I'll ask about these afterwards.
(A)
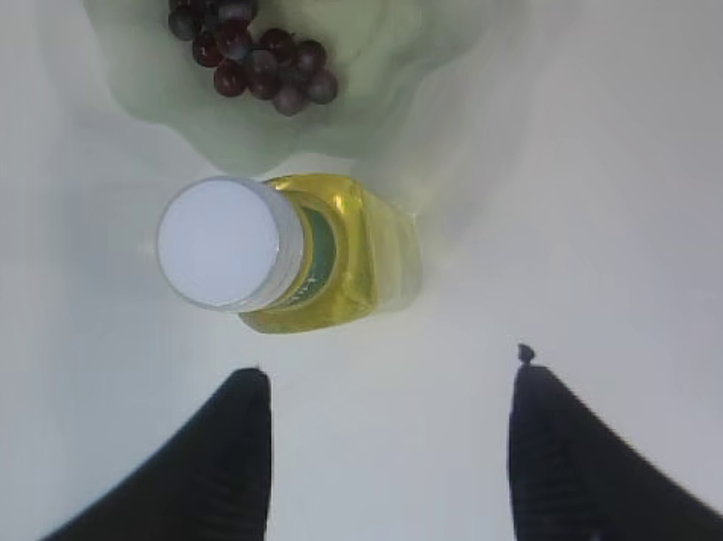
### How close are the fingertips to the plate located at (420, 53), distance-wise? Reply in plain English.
30 cm in a straight line.

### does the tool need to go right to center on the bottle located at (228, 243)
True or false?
false

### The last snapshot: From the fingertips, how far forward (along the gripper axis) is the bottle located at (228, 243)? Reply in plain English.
The bottle located at (228, 243): 10 cm.

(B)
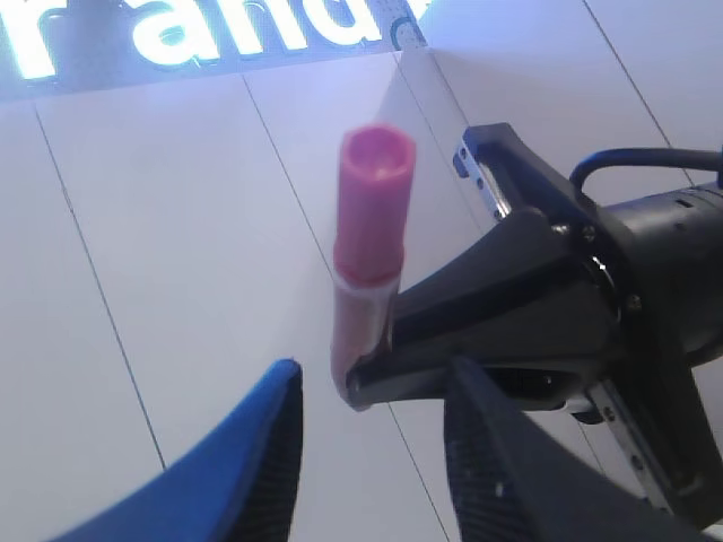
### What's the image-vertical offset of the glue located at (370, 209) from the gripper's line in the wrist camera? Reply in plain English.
Should be 5 cm up.

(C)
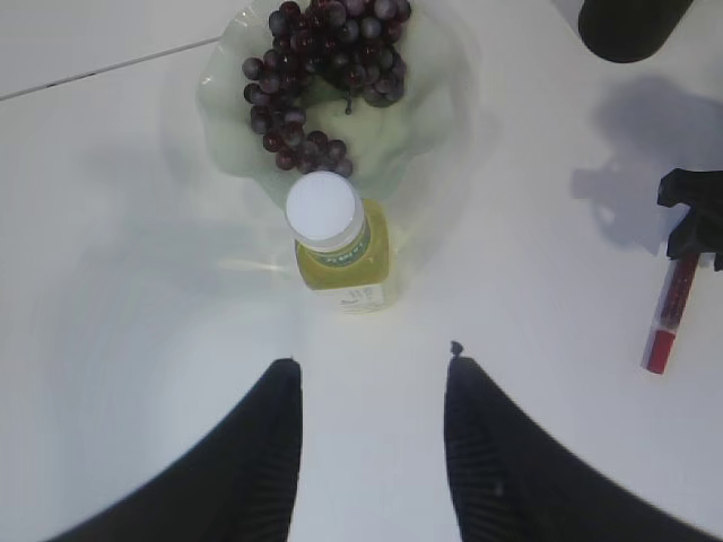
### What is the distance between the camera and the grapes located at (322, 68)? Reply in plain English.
The grapes located at (322, 68) sits about 47 cm away.

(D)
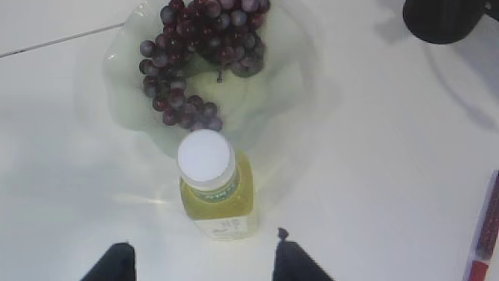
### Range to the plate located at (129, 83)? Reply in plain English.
54 cm or so.

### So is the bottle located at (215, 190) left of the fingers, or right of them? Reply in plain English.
Confirmed: right.

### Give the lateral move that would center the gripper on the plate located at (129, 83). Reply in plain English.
Looks like 8 cm to the left.

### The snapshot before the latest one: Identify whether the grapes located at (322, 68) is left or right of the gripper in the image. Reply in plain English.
Left!

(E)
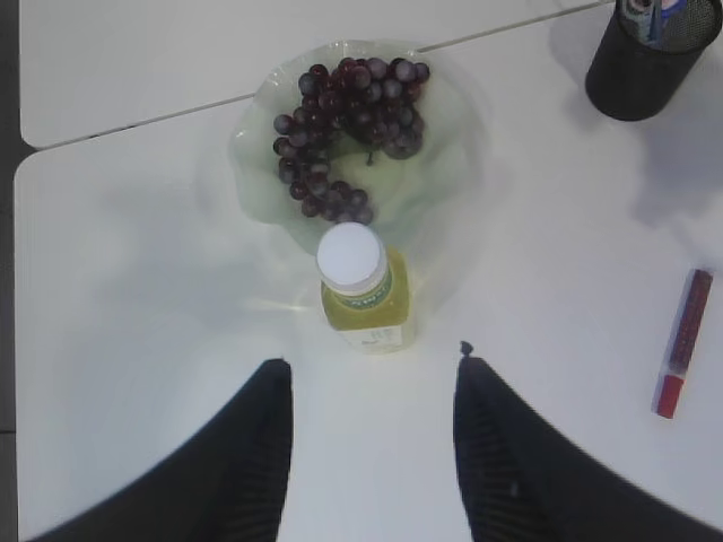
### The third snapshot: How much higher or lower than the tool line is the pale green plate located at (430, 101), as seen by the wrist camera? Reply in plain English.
Approximately 2 cm up.

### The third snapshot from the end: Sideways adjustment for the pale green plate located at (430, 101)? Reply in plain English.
About 5 cm to the right, I think.

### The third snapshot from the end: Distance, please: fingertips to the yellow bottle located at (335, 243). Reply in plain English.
Approximately 18 cm.

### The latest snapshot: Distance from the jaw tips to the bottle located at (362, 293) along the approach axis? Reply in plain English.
Looks like 20 cm.

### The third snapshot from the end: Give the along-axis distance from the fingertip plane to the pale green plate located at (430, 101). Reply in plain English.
39 cm in the pointing direction.

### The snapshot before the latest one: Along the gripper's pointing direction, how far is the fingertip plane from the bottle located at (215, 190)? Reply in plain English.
Estimated 20 cm.

